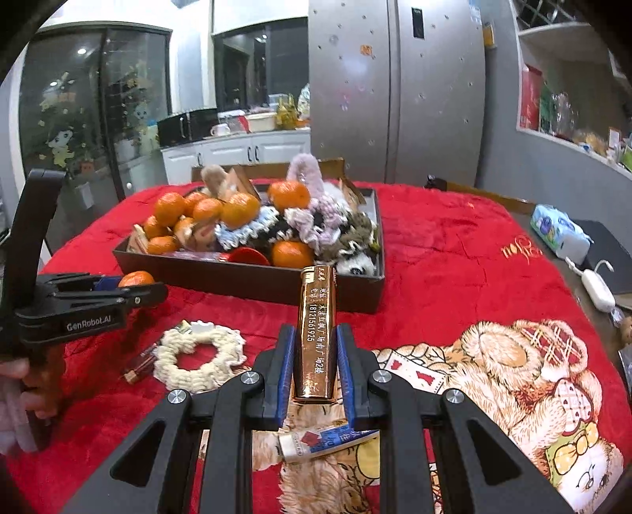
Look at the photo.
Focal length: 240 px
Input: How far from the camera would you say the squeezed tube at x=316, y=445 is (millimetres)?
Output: 107 millimetres
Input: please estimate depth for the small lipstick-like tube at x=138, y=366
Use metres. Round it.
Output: 0.14 metres
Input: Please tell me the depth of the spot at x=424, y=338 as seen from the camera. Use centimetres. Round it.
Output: 17 centimetres
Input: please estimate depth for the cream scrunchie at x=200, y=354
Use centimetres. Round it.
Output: 16 centimetres
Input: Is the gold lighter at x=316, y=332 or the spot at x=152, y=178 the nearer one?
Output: the gold lighter at x=316, y=332
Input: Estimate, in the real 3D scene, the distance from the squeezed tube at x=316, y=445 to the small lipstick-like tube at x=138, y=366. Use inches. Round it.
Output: 6 inches
